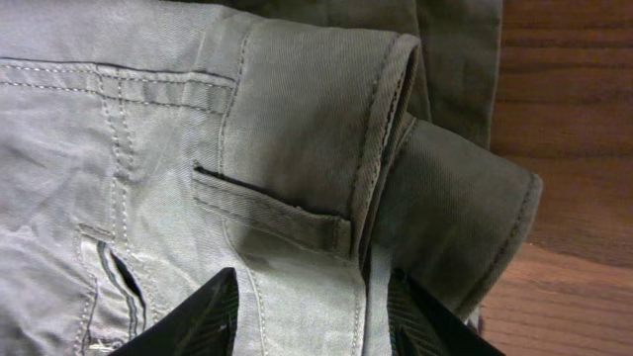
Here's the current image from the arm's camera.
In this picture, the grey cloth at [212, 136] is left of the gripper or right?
left
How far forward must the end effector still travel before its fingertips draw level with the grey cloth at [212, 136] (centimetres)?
around 2.0 centimetres
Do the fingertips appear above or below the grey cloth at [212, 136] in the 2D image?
below
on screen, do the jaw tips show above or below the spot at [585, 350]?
above
